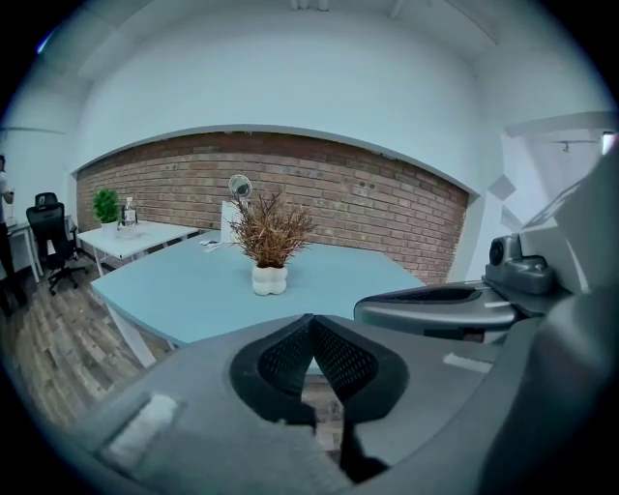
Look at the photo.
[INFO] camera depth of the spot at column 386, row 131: 67 centimeters
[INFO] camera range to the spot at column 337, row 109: 63 centimeters
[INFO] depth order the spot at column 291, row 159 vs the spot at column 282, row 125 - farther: the spot at column 291, row 159
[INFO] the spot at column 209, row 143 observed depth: 73 centimeters
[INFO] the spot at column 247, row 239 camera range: 30 centimeters
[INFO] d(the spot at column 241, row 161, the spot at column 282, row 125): 34 centimeters
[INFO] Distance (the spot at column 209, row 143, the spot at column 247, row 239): 95 centimeters
